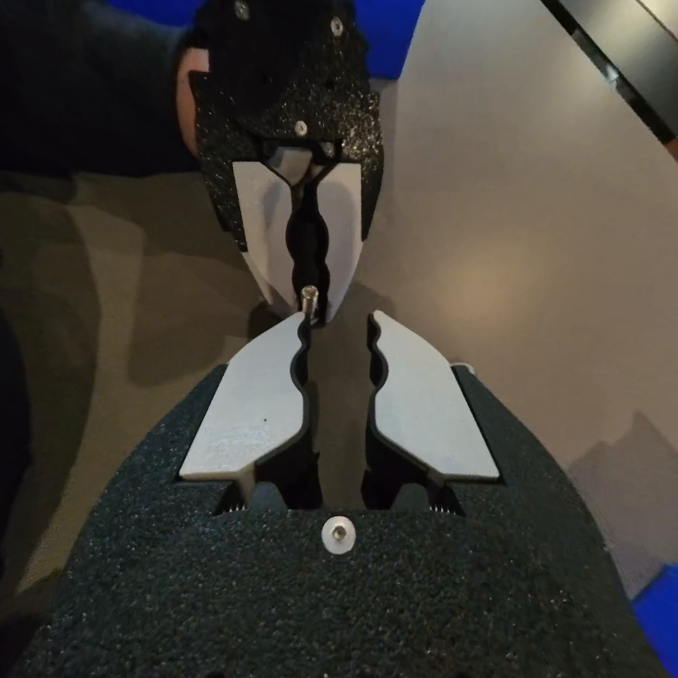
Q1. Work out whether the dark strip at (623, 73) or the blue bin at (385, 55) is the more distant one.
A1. My answer is the dark strip.

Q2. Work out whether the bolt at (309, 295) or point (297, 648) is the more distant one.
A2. My answer is the bolt at (309, 295).

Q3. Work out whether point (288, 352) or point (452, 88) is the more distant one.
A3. My answer is point (452, 88).

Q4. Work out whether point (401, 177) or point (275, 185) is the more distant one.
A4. My answer is point (401, 177).

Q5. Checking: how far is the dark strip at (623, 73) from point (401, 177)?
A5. Around 27.3 cm.

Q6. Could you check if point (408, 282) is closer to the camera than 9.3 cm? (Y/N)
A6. N

